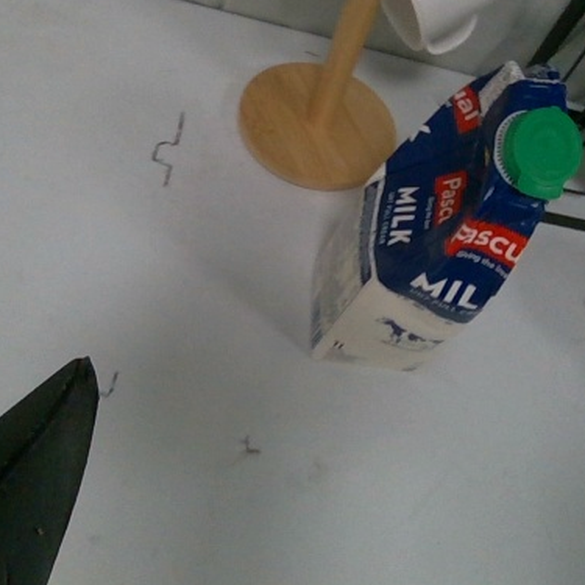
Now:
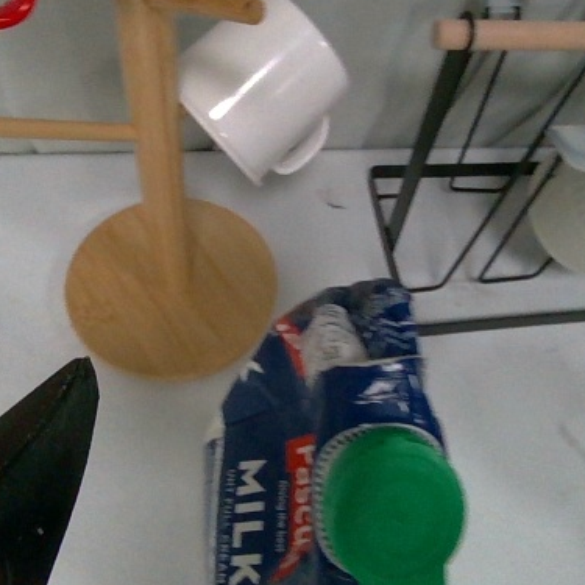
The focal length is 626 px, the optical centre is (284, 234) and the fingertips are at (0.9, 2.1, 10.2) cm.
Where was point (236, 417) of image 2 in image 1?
[397, 167]
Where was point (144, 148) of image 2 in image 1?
out of view
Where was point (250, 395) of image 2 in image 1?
[413, 150]
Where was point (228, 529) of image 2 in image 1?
[388, 219]
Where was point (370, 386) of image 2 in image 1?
[537, 90]
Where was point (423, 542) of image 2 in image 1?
[557, 163]
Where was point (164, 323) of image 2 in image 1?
[310, 146]
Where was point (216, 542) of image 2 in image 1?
[377, 227]
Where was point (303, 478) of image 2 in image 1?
[446, 195]
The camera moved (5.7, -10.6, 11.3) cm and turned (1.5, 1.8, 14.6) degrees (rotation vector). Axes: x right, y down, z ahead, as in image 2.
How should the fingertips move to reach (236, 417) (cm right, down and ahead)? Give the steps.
Match in image 1: (397, 167)
Lens distortion: small
Corrected for the turn = (397, 167) rotated by (-1.5, -1.8, -14.6) degrees = (358, 160)
Disparity in y = 160 - 417 = -257 px
Pixels from centre = 160 - 234 = -74 px
Depth = (focal length * move down - pixels from centre * move ahead) / disparity = (626 * (-10.6) - (-74) * 11.3) / (-257) = (-6635.6 - (-836.2)) / (-257) = -5799.4 / (-257) = 22.6 cm
Right of the camera = (x - centre x) * depth / focal length = (236 - 284) * 22.6 / 626 = -1.7 cm
Down from the camera = (y - centre y) * depth / focal length = (417 - 234) * 22.6 / 626 = 6.6 cm
From the fingertips = (right, down, depth) - fingertips = (-1.7, 6.6, 22.6) - (0.9, 2.1, 10.2) = (-2.6, 4.5, 12.4) cm
Would closing now pinch that exact spot? no
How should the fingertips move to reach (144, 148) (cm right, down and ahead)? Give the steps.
Match in image 1: out of view, so can't triangulate
Depth by eye ~ 27.0 cm
Right of the camera = (x - centre x) * depth / focal length = (144 - 284) * 27.0 / 626 = -6.0 cm
Down from the camera = (y - centre y) * depth / focal length = (148 - 234) * 27.0 / 626 = -3.7 cm
From the fingertips = (right, down, depth) - fingertips = (-6.0, -3.7, 27.0) - (0.9, 2.1, 10.2) = (-6.9, -5.8, 16.8) cm
Would closing now pinch that exact spot? no
